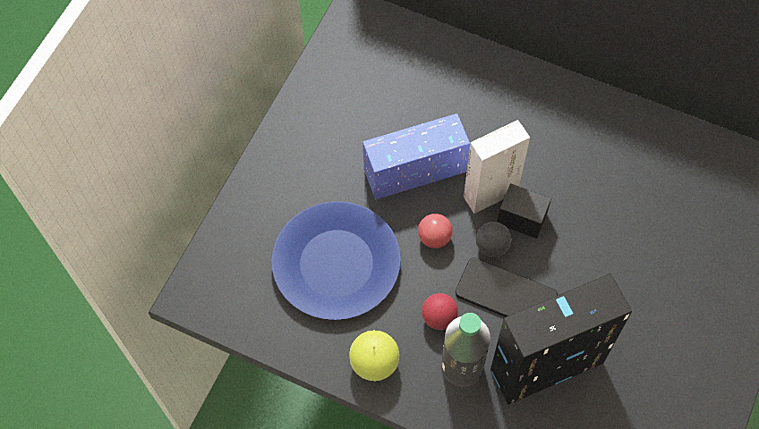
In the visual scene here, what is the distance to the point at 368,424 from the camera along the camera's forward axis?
8.631 ft

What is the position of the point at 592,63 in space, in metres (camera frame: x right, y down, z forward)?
(0.386, -0.274, 2.020)

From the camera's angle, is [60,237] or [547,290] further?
[547,290]

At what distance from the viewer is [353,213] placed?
1831 mm

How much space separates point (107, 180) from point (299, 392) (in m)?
1.103

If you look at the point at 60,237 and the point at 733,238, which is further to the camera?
the point at 733,238

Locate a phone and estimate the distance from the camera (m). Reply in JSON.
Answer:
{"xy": [499, 289], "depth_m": 1.778}

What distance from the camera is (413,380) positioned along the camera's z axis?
1.723 m

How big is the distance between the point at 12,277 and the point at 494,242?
1521 millimetres

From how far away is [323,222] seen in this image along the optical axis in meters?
1.831

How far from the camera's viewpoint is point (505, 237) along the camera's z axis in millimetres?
1771

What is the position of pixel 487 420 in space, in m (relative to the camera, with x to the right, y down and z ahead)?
(0.164, 0.314, 1.694)

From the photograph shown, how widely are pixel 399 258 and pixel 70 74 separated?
23.72 inches

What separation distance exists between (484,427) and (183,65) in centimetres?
74.6

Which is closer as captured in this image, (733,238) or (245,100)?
(733,238)

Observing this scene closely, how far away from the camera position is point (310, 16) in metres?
3.138

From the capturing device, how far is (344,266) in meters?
1.802

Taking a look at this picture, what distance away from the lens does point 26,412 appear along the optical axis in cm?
265.2
